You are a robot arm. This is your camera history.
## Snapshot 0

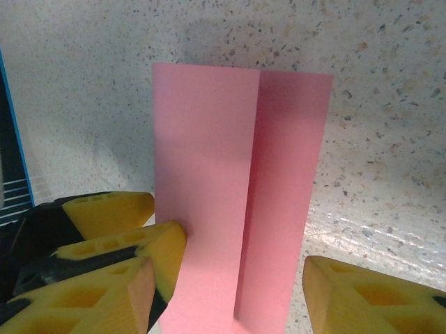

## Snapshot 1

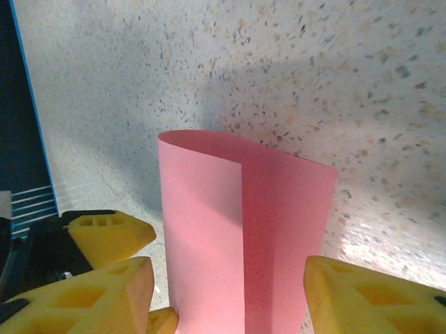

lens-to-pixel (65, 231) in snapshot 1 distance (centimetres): 19.7
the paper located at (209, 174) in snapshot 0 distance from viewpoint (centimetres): 14.2
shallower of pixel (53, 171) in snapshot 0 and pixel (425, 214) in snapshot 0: pixel (425, 214) in snapshot 0
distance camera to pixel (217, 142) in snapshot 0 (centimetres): 13.4
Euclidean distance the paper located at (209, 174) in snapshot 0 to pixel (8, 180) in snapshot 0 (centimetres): 64.3
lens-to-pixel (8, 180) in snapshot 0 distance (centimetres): 58.8
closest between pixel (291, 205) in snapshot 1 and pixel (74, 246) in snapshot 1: pixel (291, 205) in snapshot 1
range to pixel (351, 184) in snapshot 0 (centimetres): 12.7
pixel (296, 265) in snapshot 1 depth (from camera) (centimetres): 12.8
